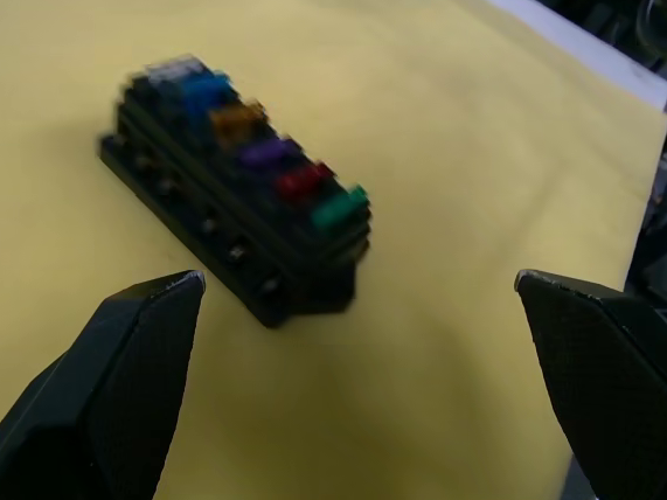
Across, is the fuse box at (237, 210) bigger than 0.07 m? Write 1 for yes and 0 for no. 0
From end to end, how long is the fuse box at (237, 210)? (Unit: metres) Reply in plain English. Tip to tip, the fuse box at (237, 210) measures about 0.112 m.
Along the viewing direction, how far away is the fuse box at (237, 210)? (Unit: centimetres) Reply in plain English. Along the camera's viewing axis, the fuse box at (237, 210) is 15.3 cm out.
